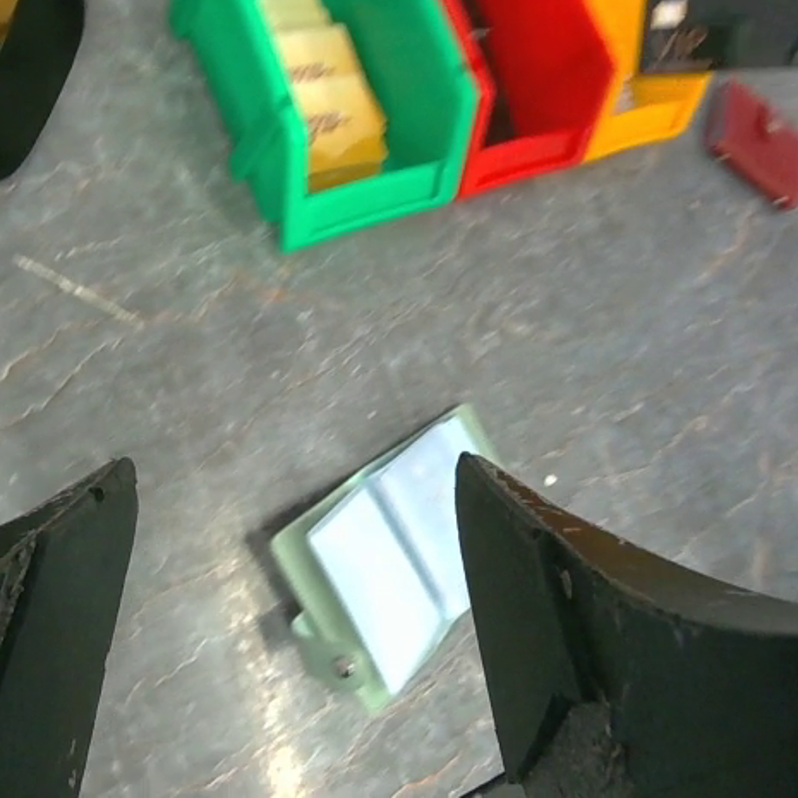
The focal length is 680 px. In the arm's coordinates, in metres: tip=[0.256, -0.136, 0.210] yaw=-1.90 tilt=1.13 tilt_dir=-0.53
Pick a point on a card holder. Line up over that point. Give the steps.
Card holder: pixel (381, 565)
Going straight down, the gripper lands at: (140, 514)
Offset right in the image ≈ 0.124 m
Offset up in the image ≈ -0.025 m
Image right, in the arm's axes = (cos(yaw), sin(yaw)) = (cos(-1.90), sin(-1.90)) = (-0.323, -0.946)
Image up, in the arm's axes = (-sin(yaw), cos(yaw)) = (0.946, -0.323)
Move = offset right × image right + offset up × image up = 0.124 × (-0.323, -0.946) + (-0.025) × (0.946, -0.323) = (-0.064, -0.109) m
Goal = tip + move = (0.256, -0.136) + (-0.064, -0.109) = (0.192, -0.245) m
Length of the move = √((-0.064)² + (-0.109)²) = 0.126 m
Lined up to begin with (within 0.02 m)? 0.126 ≥ 0.02, so no
